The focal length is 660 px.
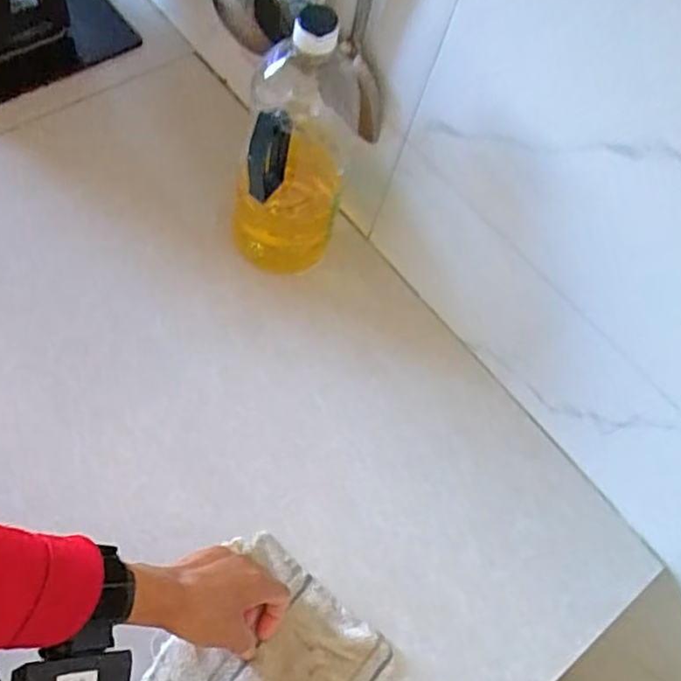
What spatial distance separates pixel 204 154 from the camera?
34.98 inches

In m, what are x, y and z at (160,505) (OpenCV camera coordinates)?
(-0.165, 0.151, 0.598)

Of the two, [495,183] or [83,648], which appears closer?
[83,648]

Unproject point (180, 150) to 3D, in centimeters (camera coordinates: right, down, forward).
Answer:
(-21.5, -25.5, 87.1)

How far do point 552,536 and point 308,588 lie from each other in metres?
0.239

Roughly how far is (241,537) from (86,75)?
59.6 centimetres

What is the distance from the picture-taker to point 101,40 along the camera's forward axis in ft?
2.864

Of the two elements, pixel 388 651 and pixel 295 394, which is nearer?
pixel 388 651

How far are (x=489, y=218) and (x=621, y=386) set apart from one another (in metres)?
0.180

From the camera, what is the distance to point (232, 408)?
649 mm

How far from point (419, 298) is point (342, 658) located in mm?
363

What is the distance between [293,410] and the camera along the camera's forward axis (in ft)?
2.150

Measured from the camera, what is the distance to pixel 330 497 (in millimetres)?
622

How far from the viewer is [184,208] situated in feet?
2.941

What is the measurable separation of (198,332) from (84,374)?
0.121 meters

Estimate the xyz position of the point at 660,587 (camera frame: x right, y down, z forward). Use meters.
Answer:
(0.349, 0.270, 0.768)

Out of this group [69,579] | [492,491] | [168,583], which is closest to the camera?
[69,579]

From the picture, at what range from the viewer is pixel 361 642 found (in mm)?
572

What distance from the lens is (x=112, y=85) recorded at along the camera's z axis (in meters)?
0.810

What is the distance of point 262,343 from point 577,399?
1.001 ft

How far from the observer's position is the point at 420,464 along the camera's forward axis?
0.647 m

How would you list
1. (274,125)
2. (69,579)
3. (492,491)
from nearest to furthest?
1. (69,579)
2. (274,125)
3. (492,491)
